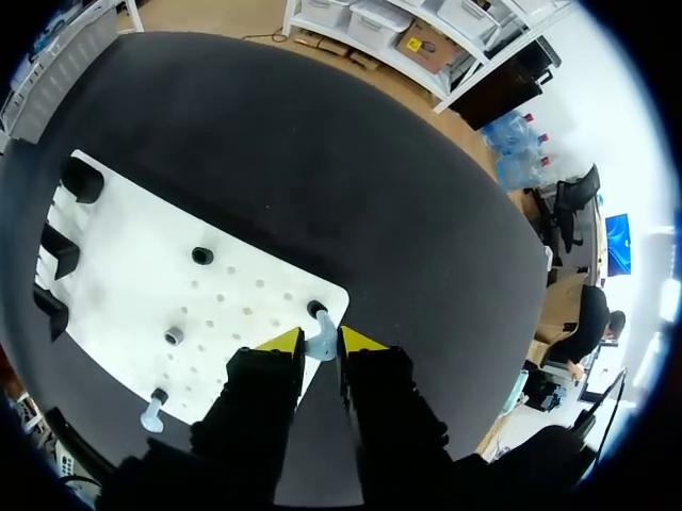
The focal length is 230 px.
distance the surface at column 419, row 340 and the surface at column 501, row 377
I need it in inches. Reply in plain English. My estimate is 7.8 in.
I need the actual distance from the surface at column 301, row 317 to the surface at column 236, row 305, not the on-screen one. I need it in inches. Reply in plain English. approx 1.7 in
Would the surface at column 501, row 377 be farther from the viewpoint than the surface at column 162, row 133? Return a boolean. True
